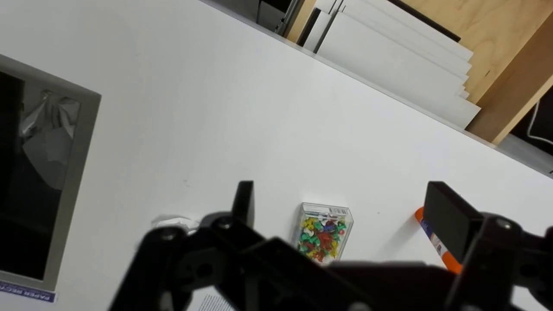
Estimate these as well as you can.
<question>What's the camera depth reading for the counter at (242, 121)? I need it in cm.</question>
<answer>Somewhere near 36.5 centimetres.</answer>
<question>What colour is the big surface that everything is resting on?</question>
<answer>The surface is white.</answer>
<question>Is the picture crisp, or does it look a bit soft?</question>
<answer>It looks a bit soft, with little fine detail.</answer>
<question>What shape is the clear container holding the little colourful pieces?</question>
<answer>Roughly rectangular</answer>
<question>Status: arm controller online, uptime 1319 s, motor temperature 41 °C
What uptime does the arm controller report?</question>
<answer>1319 s</answer>
